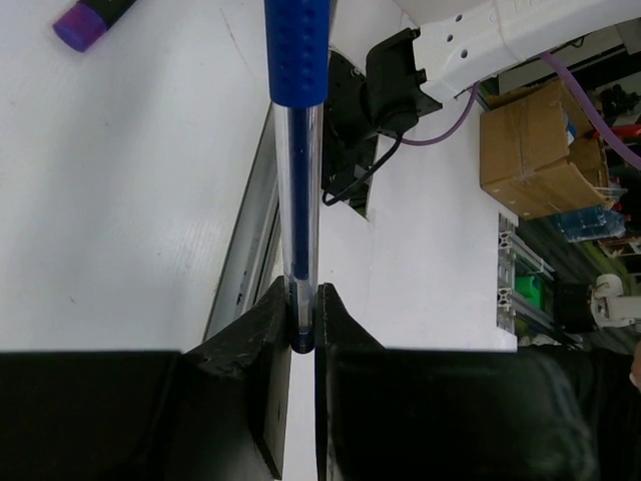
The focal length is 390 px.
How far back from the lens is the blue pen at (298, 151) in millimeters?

79

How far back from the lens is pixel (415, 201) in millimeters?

618

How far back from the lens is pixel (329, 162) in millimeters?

477

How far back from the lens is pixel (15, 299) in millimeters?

268

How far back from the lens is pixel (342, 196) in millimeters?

489

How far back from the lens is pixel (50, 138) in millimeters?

297

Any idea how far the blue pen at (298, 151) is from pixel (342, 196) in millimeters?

413

